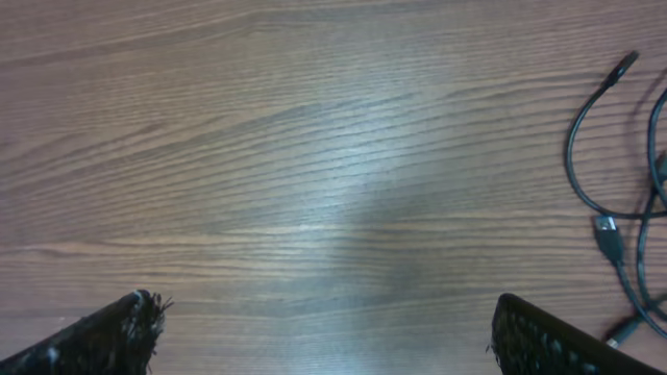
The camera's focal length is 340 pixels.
Left/right offset of the small plug at column 608, row 234 with respect to the end effector? No need to be exact. Answer in a sentence. Relative to the jaws, the side-to-side position of the small plug at column 608, row 234 is 10 in to the right.
how far ahead along the gripper direction is the small plug at column 608, row 234
No need to be exact. Answer in a sentence. Counting only the direction the gripper points, the small plug at column 608, row 234 is ahead of the jaw tips by 7 in.
